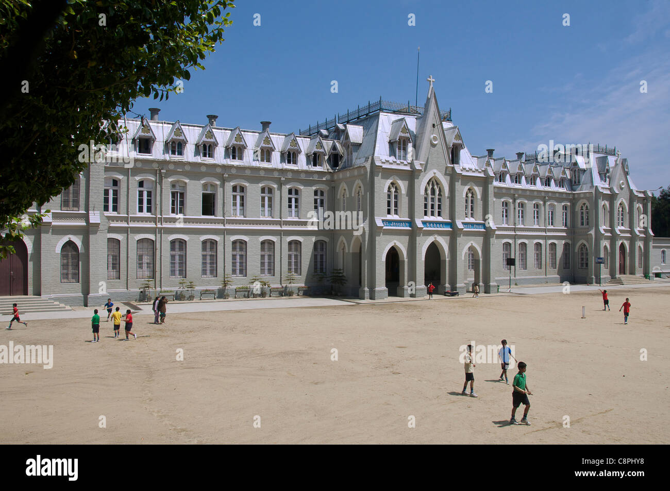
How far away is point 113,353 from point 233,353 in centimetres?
439

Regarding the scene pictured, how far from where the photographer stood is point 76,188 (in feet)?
103

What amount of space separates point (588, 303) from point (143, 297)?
31856mm

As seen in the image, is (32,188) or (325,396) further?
(325,396)

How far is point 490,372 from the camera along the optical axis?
53.6 feet

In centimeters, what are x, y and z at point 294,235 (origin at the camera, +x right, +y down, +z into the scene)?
(-325, -83, 3969)

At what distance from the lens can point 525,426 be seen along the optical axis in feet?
36.1

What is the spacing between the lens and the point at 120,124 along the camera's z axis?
34.8 m

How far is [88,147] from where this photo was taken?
9.34 metres

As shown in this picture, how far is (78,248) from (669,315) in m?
36.7

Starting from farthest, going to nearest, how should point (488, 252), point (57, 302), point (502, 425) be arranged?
1. point (488, 252)
2. point (57, 302)
3. point (502, 425)

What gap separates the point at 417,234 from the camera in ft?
125

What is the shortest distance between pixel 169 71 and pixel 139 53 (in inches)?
24.1

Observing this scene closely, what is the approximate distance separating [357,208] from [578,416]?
28.1 metres

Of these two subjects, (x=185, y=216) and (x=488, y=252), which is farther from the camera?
(x=488, y=252)

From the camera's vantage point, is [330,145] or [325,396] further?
[330,145]

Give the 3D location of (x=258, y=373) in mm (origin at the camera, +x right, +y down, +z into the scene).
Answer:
(-2372, 4004, 15430)

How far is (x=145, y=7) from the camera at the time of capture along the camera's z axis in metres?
7.40

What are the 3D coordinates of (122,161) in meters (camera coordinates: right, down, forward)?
(-14.41, -5.74, 33.59)

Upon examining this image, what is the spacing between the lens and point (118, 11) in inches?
299

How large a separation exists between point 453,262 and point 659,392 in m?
26.9

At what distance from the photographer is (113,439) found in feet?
32.2
